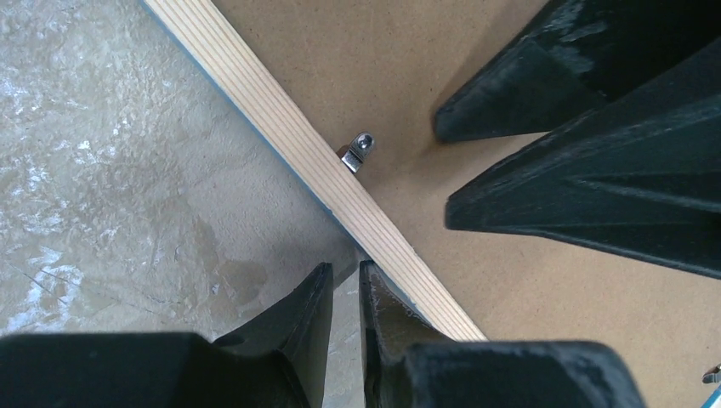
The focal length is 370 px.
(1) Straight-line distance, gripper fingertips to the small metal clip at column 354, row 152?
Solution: 47 mm away.
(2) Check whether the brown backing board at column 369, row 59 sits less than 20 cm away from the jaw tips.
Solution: yes
